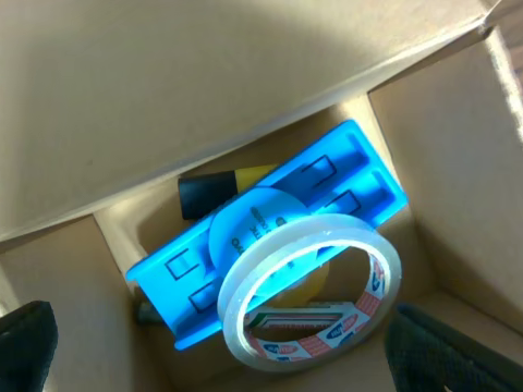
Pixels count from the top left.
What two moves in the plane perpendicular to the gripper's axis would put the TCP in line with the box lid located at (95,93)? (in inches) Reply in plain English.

To center the box lid located at (95,93) on the tool axis, the gripper moves 1.7 in left and 2.0 in up.

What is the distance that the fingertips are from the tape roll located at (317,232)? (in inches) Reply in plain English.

The tape roll located at (317,232) is located 2.9 in from the end effector's fingertips.

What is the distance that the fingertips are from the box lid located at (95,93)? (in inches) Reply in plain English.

The box lid located at (95,93) is located 3.4 in from the end effector's fingertips.

